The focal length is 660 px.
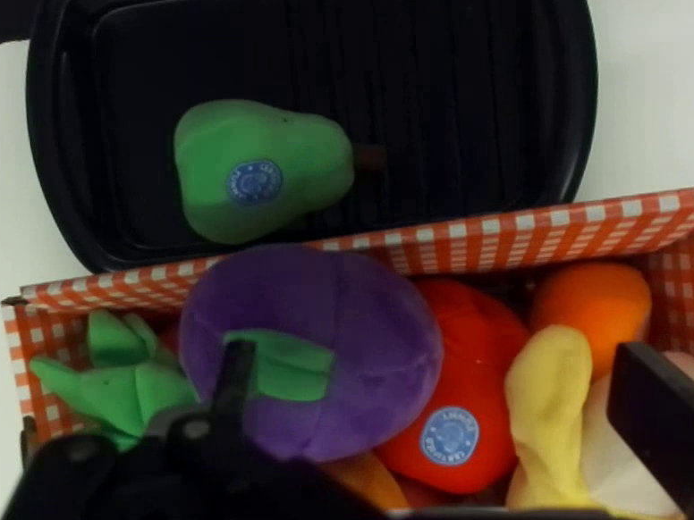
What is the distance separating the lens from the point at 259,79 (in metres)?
0.32

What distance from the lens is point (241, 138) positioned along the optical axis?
0.864ft

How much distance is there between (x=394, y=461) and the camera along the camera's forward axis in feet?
0.79

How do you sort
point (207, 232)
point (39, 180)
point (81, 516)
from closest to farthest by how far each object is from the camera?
point (81, 516)
point (207, 232)
point (39, 180)

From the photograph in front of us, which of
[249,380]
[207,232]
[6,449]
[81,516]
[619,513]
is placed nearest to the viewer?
[81,516]

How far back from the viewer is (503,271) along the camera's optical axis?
0.28 metres

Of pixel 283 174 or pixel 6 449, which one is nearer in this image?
pixel 283 174

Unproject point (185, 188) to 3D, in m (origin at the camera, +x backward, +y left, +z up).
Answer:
(-0.274, 0.068, 0.030)

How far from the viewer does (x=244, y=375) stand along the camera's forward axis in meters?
0.14

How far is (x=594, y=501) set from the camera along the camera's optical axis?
0.722ft

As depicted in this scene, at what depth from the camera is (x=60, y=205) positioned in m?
0.30

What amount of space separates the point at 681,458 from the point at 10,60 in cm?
34.1

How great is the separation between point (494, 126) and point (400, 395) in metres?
0.17

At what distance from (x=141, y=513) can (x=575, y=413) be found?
15.9cm

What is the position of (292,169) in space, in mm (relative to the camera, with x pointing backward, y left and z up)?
(-274, 23, 38)

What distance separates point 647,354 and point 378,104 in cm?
20.3

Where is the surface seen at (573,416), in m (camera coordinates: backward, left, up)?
(-0.222, -0.075, -0.052)

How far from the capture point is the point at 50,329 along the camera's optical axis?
0.850ft

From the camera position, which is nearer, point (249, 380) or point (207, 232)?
point (249, 380)

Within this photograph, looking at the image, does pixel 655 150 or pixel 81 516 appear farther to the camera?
pixel 655 150

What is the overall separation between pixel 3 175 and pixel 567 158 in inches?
11.02

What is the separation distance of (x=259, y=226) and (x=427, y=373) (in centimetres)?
11.6

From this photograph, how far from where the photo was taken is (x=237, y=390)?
129 millimetres
